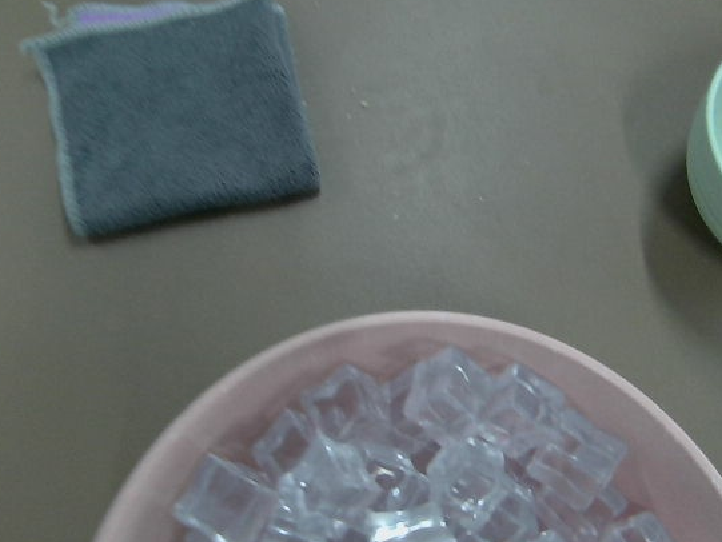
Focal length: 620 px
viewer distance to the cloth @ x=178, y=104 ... 32 cm
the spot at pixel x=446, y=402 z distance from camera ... 21 cm
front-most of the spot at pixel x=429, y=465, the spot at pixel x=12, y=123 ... the spot at pixel x=429, y=465
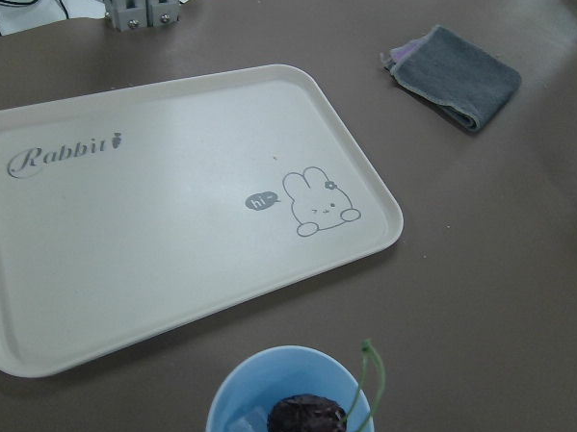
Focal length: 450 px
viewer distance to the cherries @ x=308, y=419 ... 20 cm
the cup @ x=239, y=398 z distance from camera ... 23 cm
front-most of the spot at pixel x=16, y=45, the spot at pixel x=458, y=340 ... the spot at pixel x=458, y=340
